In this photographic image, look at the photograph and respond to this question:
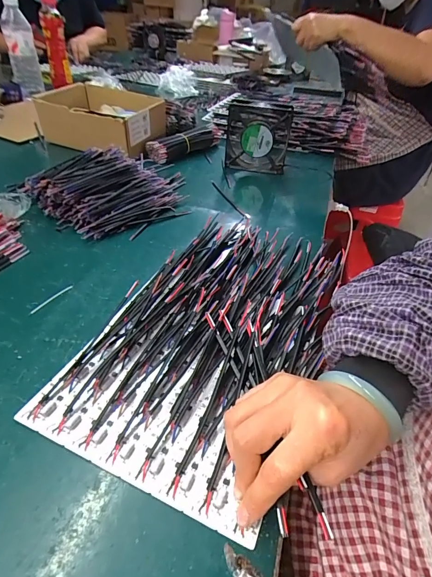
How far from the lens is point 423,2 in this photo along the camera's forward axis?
0.939 meters

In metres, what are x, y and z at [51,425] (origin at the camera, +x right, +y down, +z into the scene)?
(-0.130, 0.108, 0.263)

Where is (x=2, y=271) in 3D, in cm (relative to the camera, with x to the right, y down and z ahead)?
(-26.2, -2.1, 41.1)

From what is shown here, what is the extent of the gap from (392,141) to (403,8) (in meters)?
0.348

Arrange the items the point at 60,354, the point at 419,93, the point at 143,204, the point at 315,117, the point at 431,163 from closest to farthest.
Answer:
the point at 60,354
the point at 143,204
the point at 315,117
the point at 419,93
the point at 431,163

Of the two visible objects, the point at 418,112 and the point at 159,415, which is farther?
the point at 418,112

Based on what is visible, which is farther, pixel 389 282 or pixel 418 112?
pixel 418 112

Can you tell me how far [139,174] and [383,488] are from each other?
53.5 centimetres

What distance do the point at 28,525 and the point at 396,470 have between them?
0.918ft

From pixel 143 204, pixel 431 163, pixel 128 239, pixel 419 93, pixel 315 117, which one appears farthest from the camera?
pixel 431 163

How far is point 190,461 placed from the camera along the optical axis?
0.818 feet

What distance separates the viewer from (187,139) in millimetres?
722

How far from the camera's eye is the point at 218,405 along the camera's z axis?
284 mm

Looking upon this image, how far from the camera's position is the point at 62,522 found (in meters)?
0.217

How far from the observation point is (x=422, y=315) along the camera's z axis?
293 mm

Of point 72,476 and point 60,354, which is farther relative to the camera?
point 60,354

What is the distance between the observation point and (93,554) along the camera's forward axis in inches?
8.08

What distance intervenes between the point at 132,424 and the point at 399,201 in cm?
127.0

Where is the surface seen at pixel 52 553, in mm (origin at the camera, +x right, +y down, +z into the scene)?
(-101, 163, 205)

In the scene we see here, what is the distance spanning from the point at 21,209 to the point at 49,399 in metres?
0.355

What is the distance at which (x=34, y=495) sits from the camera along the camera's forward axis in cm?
22.6

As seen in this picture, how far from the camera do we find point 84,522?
0.717 feet

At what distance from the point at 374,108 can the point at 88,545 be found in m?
1.286
